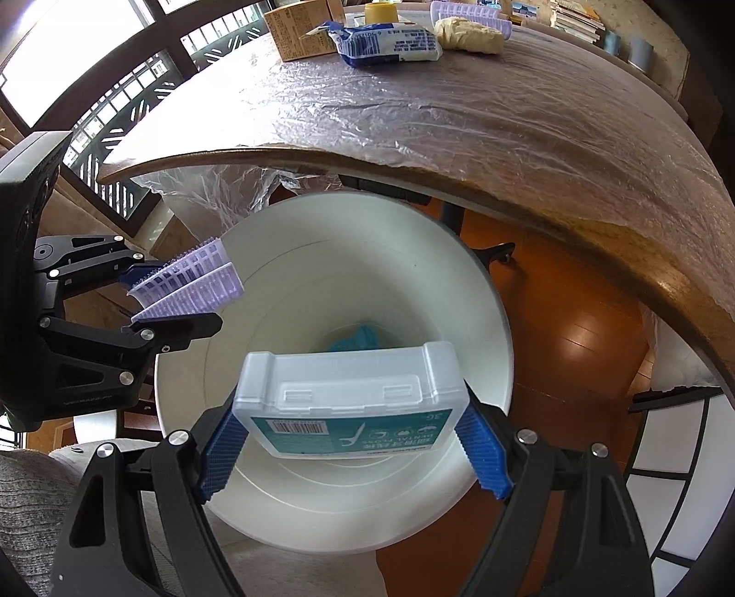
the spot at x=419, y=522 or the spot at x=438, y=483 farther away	the spot at x=438, y=483
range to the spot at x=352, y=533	14.8 centimeters
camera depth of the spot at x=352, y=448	10.5 centimeters
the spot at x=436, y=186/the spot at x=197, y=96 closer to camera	the spot at x=436, y=186
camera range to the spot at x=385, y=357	9.9 centimeters
